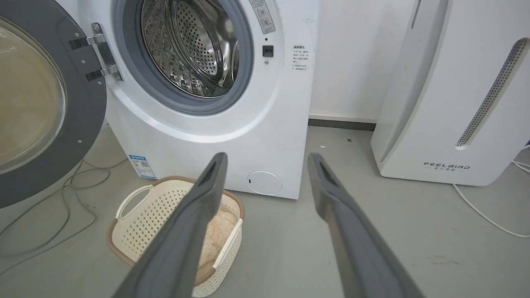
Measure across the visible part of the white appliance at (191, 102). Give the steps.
Actual span: about 57.0 cm
Endpoints: (49, 102), (309, 102)
Apparent span = 309 - 49 = 260 px
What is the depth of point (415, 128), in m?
0.602
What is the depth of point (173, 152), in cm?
64.8
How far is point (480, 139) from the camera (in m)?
0.574
